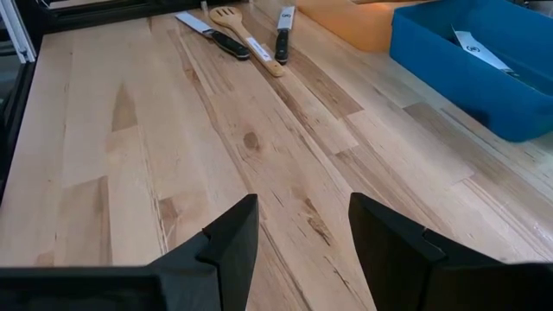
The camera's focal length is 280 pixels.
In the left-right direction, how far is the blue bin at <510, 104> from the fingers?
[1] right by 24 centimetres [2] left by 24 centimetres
[1]
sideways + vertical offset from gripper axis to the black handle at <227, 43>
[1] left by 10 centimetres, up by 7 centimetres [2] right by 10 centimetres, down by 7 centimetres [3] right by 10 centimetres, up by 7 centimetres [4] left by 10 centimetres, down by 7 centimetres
[1]
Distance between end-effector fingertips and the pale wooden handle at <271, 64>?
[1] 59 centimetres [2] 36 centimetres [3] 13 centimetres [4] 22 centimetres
[2]
